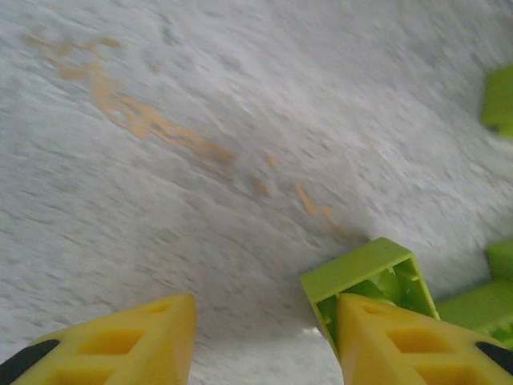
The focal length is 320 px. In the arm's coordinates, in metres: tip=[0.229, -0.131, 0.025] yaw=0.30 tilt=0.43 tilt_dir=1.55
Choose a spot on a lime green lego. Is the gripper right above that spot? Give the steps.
Lime green lego: pixel (498, 103)
Going straight down, the gripper lands at: (259, 294)
Offset right in the image ≈ 0.081 m
Offset up in the image ≈ 0.064 m
Image right, in the arm's axes = (cos(yaw), sin(yaw)) = (cos(0.30), sin(0.30)) = (0.955, 0.296)
Image up, in the arm's axes = (-sin(yaw), cos(yaw)) = (-0.296, 0.955)
Move = offset right × image right + offset up × image up = 0.081 × (0.955, 0.296) + 0.064 × (-0.296, 0.955) = (0.058, 0.085) m
Target = tip + move = (0.229, -0.131) + (0.058, 0.085) = (0.287, -0.046) m
Length of the move = √(0.058² + 0.085²) = 0.103 m
Lined up (within 0.02 m)? 0.103 ≥ 0.02, so no
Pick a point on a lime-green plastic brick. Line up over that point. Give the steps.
Lime-green plastic brick: pixel (361, 272)
Going straight down, the gripper lands at: (259, 294)
Offset right in the image ≈ 0.028 m
Offset up in the image ≈ 0.012 m
Image right, in the arm's axes = (cos(yaw), sin(yaw)) = (cos(0.30), sin(0.30)) = (0.955, 0.296)
Image up, in the arm's axes = (-sin(yaw), cos(yaw)) = (-0.296, 0.955)
Move = offset right × image right + offset up × image up = 0.028 × (0.955, 0.296) + 0.012 × (-0.296, 0.955) = (0.023, 0.020) m
Target = tip + move = (0.229, -0.131) + (0.023, 0.020) = (0.252, -0.111) m
Length of the move = √(0.023² + 0.020²) = 0.030 m
Lined up to begin with (within 0.02 m)? 0.030 ≥ 0.02, so no
